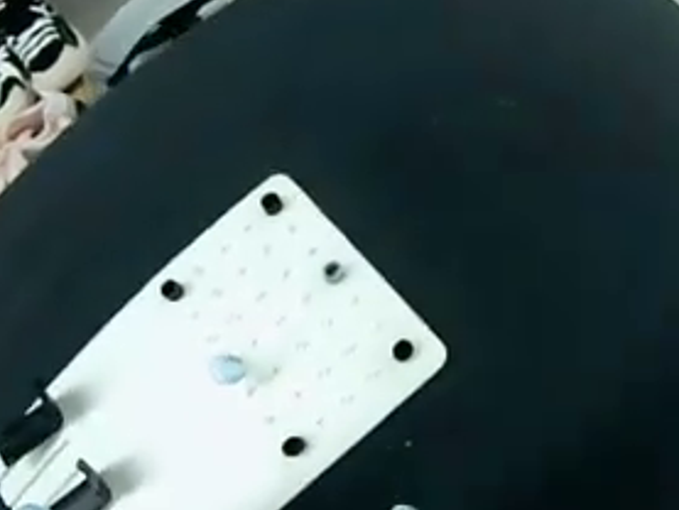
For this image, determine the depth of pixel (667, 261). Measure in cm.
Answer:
28.9 centimeters.
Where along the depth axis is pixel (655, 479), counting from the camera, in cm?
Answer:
24.5 centimeters.
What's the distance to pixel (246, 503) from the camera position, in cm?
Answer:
26.5 centimeters.
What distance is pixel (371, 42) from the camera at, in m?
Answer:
0.371 meters.
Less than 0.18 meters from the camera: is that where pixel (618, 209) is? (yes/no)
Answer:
No.
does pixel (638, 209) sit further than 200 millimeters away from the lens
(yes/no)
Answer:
Yes.
